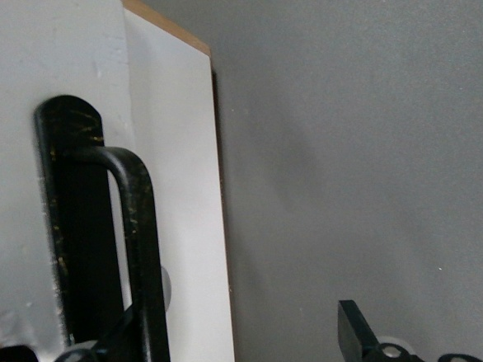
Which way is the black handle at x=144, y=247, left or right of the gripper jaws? Left
